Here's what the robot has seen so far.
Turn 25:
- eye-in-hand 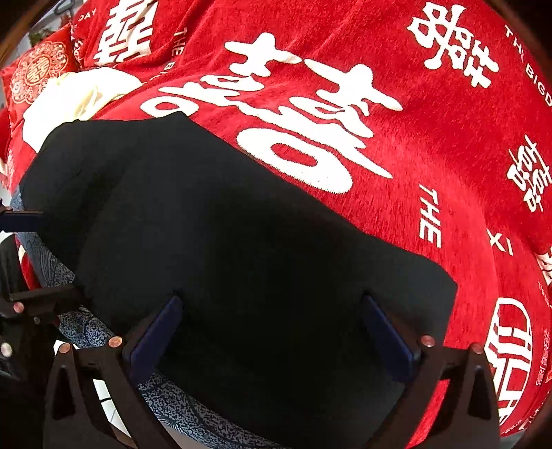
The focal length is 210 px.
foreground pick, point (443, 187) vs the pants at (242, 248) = The pants at (242, 248)
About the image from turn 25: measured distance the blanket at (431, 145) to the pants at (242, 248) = 37.6 cm
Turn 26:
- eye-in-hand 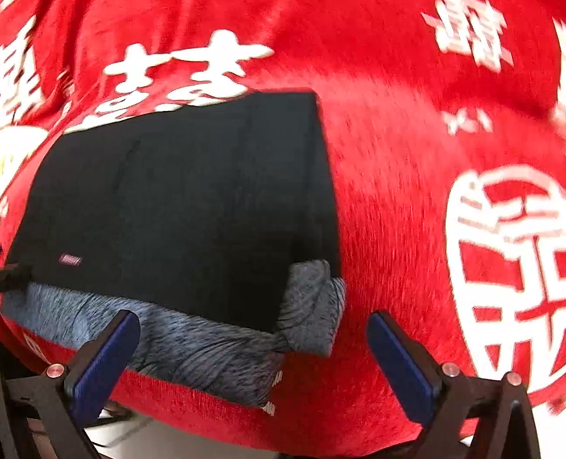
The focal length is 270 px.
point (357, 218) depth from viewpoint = 21.4 cm
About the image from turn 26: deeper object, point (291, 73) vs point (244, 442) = Point (291, 73)
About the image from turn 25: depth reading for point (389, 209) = 18.5 cm
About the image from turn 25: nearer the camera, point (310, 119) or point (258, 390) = Point (258, 390)
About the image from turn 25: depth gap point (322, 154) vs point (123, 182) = 7.1 cm
